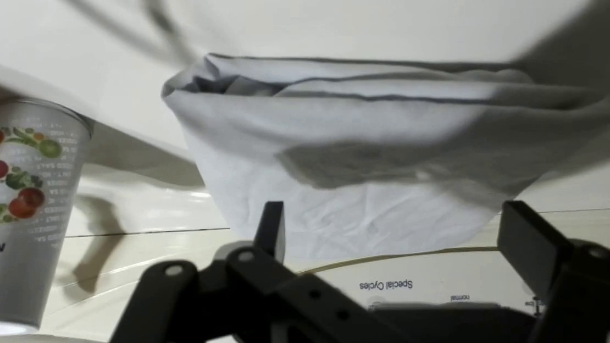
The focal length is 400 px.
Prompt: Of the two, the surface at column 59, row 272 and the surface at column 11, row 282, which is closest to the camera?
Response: the surface at column 11, row 282

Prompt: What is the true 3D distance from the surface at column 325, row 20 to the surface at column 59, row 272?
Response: ~30.2 centimetres

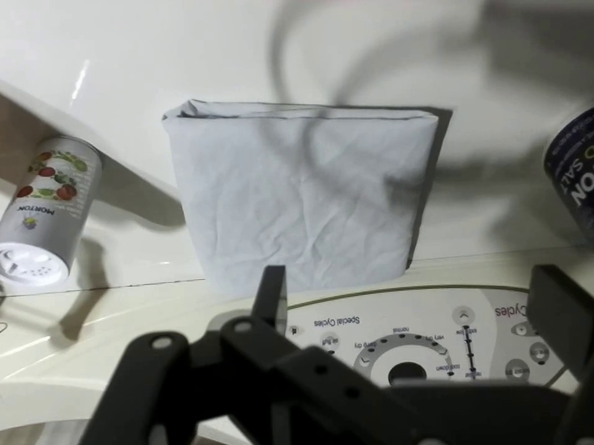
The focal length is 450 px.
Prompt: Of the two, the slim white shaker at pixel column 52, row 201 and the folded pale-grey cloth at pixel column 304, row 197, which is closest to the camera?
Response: the slim white shaker

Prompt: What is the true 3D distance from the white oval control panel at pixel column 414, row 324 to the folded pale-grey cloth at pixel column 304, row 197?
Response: ~17.6 centimetres

